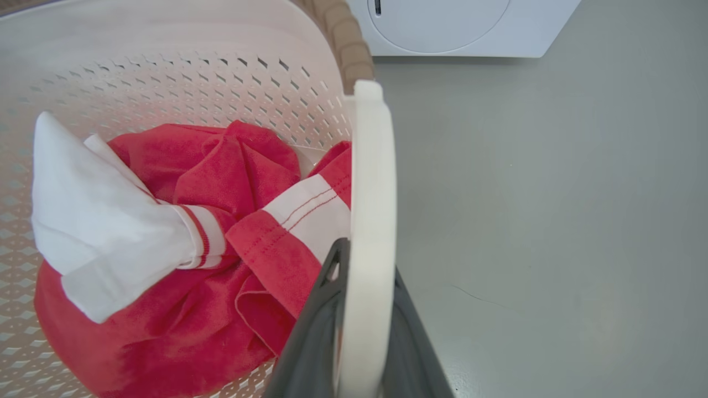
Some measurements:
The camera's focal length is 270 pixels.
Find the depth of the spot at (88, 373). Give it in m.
Roughly 0.134 metres.
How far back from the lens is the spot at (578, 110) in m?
Roughly 0.205 metres.
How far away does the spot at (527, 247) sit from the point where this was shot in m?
Roughly 0.202 metres.
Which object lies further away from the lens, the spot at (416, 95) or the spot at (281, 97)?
The spot at (416, 95).
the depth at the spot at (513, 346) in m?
Roughly 0.199 metres.
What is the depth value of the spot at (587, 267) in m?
Roughly 0.194 metres.
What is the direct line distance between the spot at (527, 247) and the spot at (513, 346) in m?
Roughly 0.074 metres.
